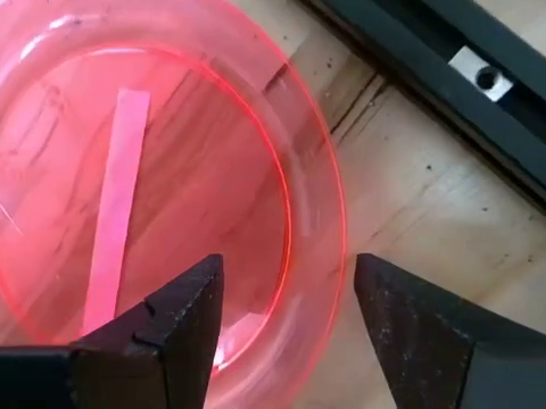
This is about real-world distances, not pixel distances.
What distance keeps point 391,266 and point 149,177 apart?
8.3 centimetres

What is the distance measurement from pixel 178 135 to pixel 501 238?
0.10 metres

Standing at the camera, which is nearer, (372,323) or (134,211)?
(372,323)

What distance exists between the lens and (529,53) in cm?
8.3

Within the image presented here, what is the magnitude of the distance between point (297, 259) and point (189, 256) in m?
0.04

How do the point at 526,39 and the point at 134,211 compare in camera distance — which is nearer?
the point at 526,39

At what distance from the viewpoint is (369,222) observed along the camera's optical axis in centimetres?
11.1

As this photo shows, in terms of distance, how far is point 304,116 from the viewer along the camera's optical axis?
4.43 inches

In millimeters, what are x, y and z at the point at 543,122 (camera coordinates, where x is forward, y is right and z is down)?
(86, 62, -19)

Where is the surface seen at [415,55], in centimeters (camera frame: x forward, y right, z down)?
(8.9, 3.4, -3.6)

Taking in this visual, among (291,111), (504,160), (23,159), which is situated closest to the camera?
(504,160)

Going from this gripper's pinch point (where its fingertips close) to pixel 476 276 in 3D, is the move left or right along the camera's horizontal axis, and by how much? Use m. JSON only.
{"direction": "right", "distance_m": 0.050}

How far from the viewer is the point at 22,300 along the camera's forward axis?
0.14m

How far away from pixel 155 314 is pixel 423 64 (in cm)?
8.1

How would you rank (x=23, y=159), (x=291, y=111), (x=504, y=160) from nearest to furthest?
(x=504, y=160)
(x=291, y=111)
(x=23, y=159)

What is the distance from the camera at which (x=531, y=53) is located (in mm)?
83

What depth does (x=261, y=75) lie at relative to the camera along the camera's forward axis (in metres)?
0.11

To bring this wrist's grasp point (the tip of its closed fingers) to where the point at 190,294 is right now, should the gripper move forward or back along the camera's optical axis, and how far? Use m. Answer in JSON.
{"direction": "back", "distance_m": 0.034}

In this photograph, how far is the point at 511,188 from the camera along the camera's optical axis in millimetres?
102

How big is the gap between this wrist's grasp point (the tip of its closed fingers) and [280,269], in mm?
10

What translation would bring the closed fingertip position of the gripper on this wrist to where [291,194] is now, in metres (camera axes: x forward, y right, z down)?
(0.006, -0.001, -0.022)

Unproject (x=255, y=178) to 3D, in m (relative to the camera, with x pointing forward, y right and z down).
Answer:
(0.117, -0.006, -0.008)

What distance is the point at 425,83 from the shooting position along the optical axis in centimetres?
8.9

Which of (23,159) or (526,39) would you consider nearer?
(526,39)

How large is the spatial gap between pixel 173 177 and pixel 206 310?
57mm

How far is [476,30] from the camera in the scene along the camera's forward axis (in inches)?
3.33

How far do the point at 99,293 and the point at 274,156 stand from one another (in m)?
0.08
